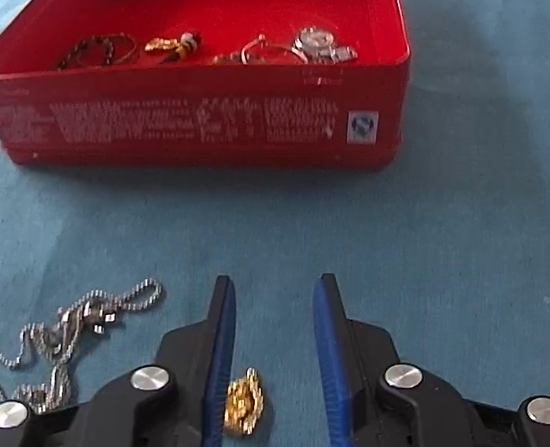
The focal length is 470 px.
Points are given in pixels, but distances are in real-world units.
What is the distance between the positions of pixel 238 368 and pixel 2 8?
477 millimetres

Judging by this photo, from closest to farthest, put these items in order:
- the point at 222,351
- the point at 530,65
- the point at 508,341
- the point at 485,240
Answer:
the point at 222,351
the point at 508,341
the point at 485,240
the point at 530,65

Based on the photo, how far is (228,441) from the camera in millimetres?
172

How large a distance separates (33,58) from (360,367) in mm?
311

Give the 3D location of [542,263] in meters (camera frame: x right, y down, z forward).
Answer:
(0.132, 0.023, 0.205)

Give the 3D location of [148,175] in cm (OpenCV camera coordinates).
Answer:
(-7.1, -2.6, 25.6)

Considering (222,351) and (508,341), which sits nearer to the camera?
(222,351)

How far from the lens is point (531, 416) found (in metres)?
0.068

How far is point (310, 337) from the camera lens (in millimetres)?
196

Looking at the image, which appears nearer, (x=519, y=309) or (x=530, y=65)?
(x=519, y=309)

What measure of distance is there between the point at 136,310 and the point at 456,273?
0.489 feet

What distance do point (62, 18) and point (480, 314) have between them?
1.158 ft

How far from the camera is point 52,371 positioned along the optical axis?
187 mm

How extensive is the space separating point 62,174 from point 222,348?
0.211 m

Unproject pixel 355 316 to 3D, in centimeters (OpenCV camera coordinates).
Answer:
(3.5, 4.1, 20.0)

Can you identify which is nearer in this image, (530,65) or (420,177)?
(420,177)

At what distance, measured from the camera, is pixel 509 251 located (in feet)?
0.695

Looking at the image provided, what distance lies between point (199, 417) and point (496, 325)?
0.526 ft

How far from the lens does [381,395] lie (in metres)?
0.079

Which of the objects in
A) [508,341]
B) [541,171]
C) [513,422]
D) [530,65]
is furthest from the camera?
[530,65]

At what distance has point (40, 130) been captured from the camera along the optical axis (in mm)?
242

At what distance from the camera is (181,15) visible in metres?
0.363

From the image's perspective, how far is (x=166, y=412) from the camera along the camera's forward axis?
0.251ft
